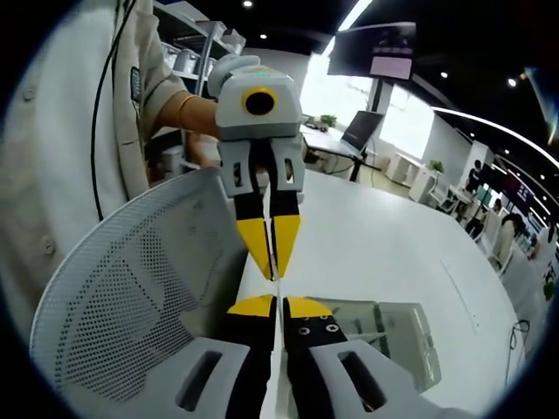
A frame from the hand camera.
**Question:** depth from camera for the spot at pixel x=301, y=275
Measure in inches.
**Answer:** 11.8 in

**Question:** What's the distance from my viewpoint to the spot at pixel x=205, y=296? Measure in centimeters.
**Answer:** 21.8 cm

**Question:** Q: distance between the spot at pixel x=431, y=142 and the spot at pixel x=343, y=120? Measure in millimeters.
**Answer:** 2778 mm

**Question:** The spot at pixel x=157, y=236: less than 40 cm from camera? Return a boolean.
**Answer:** true

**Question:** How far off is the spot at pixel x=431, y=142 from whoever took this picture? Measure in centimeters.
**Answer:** 363.8 cm

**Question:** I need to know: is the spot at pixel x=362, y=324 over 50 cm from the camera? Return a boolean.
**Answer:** false

